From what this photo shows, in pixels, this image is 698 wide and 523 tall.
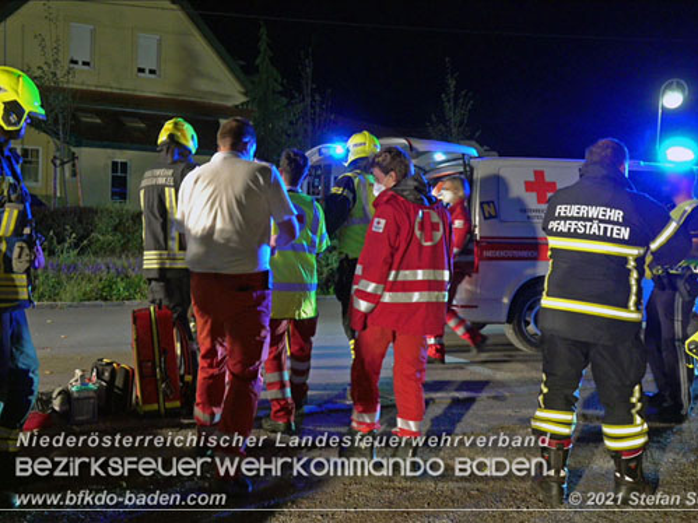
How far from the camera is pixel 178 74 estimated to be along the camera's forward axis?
85.3 feet

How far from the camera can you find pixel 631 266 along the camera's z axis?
12.9 ft

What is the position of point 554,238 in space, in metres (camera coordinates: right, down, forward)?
(1.21, -0.14, 4.07)

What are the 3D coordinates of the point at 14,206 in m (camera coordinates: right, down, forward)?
(-1.78, -0.29, 3.60)

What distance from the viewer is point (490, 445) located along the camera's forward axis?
4.85 m

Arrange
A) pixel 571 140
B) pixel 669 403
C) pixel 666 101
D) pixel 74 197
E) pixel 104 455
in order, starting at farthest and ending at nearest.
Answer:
pixel 571 140 > pixel 74 197 > pixel 666 101 > pixel 669 403 > pixel 104 455

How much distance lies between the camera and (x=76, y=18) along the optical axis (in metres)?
24.2

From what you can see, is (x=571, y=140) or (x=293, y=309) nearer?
(x=293, y=309)

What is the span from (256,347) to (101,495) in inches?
47.4

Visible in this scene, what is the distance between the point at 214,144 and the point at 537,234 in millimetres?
18768

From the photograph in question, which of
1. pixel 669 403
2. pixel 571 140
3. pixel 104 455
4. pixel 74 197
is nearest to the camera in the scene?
pixel 104 455

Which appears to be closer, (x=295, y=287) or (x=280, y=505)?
(x=280, y=505)

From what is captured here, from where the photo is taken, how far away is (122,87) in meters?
25.3

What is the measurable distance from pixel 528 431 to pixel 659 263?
1623mm

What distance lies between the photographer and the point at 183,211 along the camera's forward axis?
4.26m

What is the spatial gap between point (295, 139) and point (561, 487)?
14362 millimetres

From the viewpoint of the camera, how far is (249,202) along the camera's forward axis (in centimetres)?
407

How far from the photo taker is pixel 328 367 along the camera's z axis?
7.14 meters

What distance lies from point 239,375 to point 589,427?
2.89 m

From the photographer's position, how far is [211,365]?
165 inches

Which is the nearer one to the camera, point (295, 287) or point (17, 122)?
point (17, 122)

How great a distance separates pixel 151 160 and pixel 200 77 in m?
3.92

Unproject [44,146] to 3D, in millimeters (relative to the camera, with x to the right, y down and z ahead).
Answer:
(-10910, -4128, 24154)
